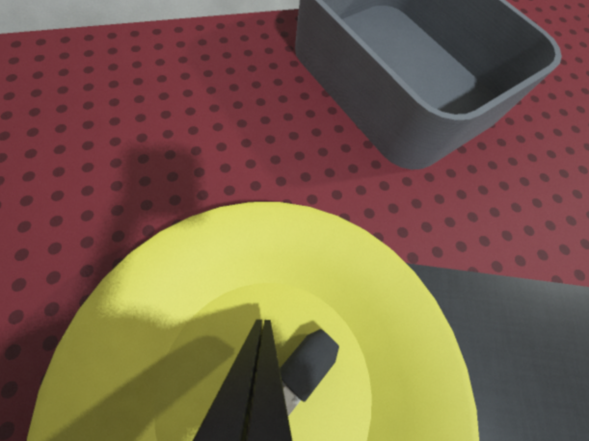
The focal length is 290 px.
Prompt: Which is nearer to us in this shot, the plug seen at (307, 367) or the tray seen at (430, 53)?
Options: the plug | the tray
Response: the plug

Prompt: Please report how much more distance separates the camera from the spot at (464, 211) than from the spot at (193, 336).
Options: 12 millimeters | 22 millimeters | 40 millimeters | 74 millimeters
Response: 40 millimeters

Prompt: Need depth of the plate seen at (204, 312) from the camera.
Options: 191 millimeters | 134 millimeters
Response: 134 millimeters

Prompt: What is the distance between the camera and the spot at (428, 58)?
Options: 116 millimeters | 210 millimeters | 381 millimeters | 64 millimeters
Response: 210 millimeters

